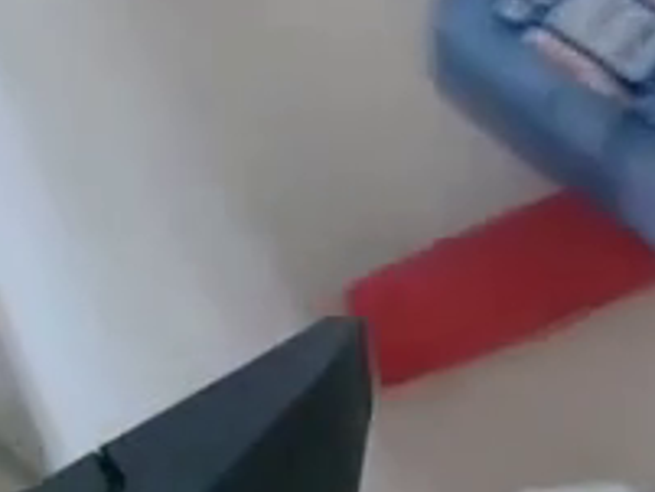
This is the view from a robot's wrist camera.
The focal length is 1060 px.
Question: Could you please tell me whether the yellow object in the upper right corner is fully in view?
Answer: The object in the upper right corner is actually blue rather than yellow, and it is cut off by the edge of the photo.

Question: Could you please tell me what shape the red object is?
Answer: The red object looks roughly rectangular.

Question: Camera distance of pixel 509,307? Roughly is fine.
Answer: The depth is 0.35 meters.

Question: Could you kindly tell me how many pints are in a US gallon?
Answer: There are eight pints in a US gallon.

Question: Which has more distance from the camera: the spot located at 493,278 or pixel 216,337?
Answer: The spot located at 493,278, it's more distant.

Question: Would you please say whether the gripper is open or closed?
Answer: Can't tell from this view.

